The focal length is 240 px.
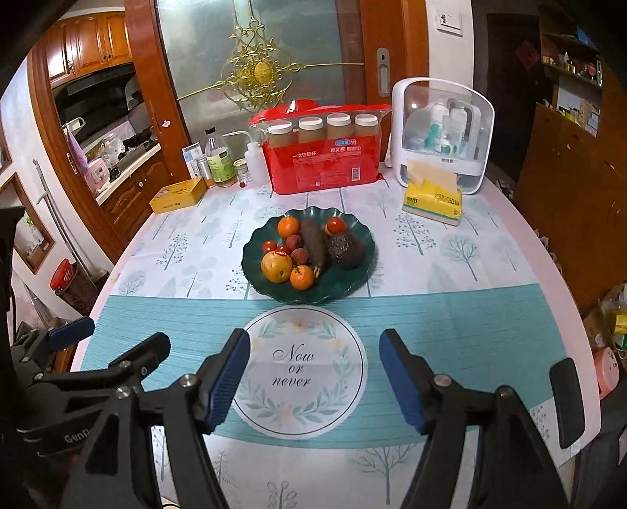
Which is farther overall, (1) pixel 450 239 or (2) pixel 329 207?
(2) pixel 329 207

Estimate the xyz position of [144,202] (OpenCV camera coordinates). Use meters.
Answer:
(-1.231, -0.486, 1.362)

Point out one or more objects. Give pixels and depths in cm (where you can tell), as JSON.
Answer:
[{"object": "dark green scalloped plate", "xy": [353, 231]}, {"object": "yellow pear-like fruit", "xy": [276, 267], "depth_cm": 37.6}, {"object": "yellow tissue pack", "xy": [433, 198], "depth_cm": 45.3}, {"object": "avocado", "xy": [347, 251], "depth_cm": 37.9}, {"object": "blackened banana", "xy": [314, 245], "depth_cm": 39.3}]

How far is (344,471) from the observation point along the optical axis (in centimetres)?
21.1

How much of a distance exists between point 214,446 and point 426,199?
58.8 centimetres

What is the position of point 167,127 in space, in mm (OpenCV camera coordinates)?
(-503, -486, 597)

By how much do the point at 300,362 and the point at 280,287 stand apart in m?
0.131

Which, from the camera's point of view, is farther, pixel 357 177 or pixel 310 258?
pixel 357 177

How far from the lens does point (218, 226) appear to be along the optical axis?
552 millimetres

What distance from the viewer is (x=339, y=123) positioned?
46.4cm

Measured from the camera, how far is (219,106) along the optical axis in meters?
0.596

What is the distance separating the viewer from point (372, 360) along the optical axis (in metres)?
0.307

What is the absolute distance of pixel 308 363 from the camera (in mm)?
315

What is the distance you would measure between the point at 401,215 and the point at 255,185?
16.81 inches

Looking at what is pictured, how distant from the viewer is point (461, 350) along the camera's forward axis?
11.50 inches

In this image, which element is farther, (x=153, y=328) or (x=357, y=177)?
(x=357, y=177)

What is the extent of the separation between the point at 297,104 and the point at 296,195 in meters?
0.237

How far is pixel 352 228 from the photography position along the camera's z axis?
460 mm
